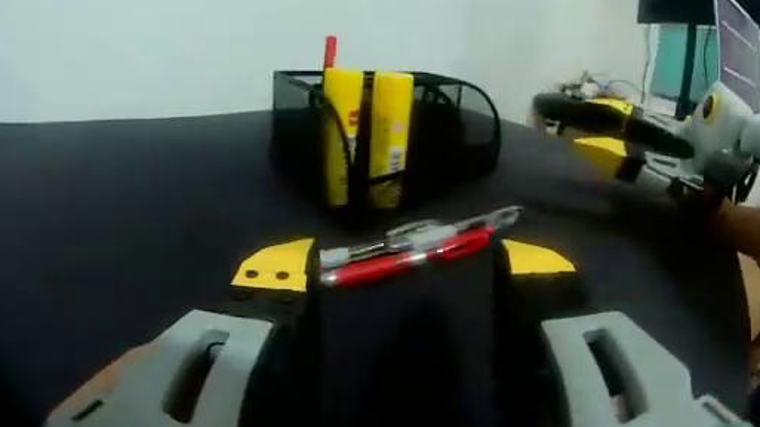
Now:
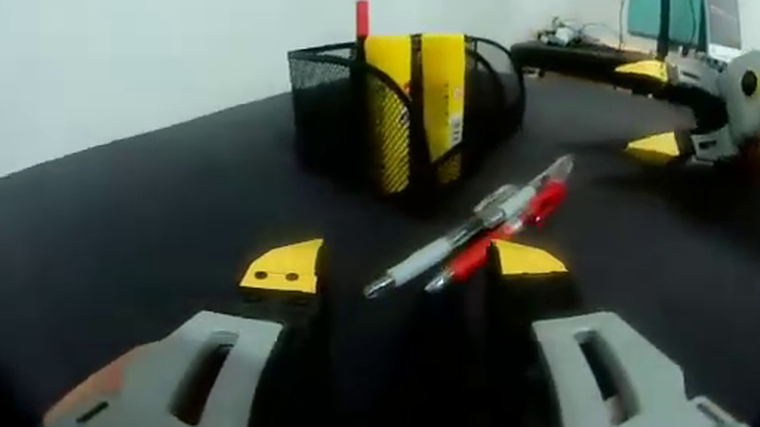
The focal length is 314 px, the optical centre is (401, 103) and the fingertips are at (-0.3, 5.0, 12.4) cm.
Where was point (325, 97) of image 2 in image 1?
[293, 116]
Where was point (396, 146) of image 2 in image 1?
[337, 167]
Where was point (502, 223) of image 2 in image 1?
[405, 251]
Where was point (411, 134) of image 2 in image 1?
[349, 158]
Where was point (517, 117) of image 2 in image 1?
[492, 157]
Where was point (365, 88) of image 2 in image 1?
[320, 113]
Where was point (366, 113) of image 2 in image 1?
[320, 135]
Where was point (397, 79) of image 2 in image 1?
[341, 108]
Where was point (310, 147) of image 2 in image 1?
[281, 159]
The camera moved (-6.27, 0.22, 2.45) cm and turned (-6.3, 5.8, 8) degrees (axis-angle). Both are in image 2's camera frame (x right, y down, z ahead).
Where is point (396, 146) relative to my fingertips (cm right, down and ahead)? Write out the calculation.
Match in image 1: (337, 167)
Lens distortion: small
With the camera's turn undone = (337, 167) rotated by (6.3, -5.8, -8) degrees = (312, 143)
Parallax in x = 312 - 396 = -84 px
Pixels from centre = 312 - 401 = -89 px
Depth = (focal length · move right - pixels from centre · move ahead) / parallax = (314 · (-6.27) - (-89) · 2.45) / (-84) = (-1968.78 - (-218.05)) / (-84) = -1750.73 / (-84) = 20.8 cm
Right of the camera = (x - centre x) · depth / focal length = (396 - 401) · 20.8 / 314 = -0.3 cm
Down from the camera = (y - centre y) · depth / focal length = (146 - 103) · 20.8 / 314 = 2.8 cm
From the fingertips = (right, down, depth) - fingertips = (-0.3, 2.8, 20.8) - (-0.3, 5.0, 12.4) = (0.0, -2.2, 8.4) cm
If I closed now, would that point be between the fingertips? no
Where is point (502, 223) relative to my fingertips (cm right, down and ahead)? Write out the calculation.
Match in image 1: (405, 251)
Lens distortion: small
With the camera's turn undone = (405, 251) rotated by (6.3, -5.8, -8) degrees = (391, 211)
Parallax in x = 391 - 502 = -111 px
Pixels from centre = 391 - 401 = -10 px
Depth = (focal length · move right - pixels from centre · move ahead) / parallax = (314 · (-6.27) - (-10) · 2.45) / (-111) = (-1968.78 - (-24.5)) / (-111) = -1944.28 / (-111) = 17.5 cm
Right of the camera ≈ 6.2 cm
Down from the camera ≈ 7.3 cm
From the fingertips = (right, down, depth) - fingertips = (6.2, 7.3, 17.5) - (-0.3, 5.0, 12.4) = (6.5, 2.3, 5.1) cm
If I closed now, would that point be between the fingertips? no
